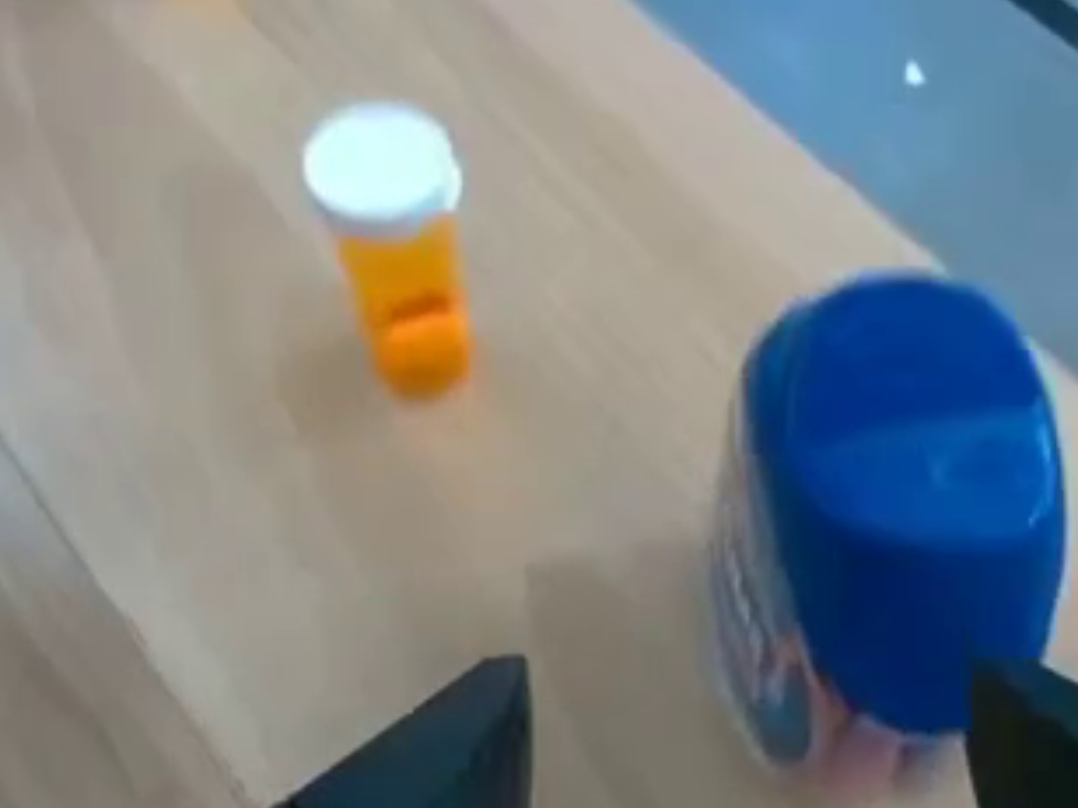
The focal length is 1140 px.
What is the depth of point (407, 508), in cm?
23.7
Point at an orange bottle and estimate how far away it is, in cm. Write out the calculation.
Location: (383, 176)
Edge pixels: (345, 267), (456, 225)
Apparent size = sqrt((456 - 345)^2 + (267 - 225)^2) = 119 px
True size: about 2.2 cm
Distance from the camera = focal length * true size / apparent size = 1140 * 2.2 / 119 = 21.1 cm
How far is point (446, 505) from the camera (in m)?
0.24
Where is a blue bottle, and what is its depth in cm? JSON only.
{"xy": [890, 505], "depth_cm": 14.2}
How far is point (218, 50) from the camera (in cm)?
29.7
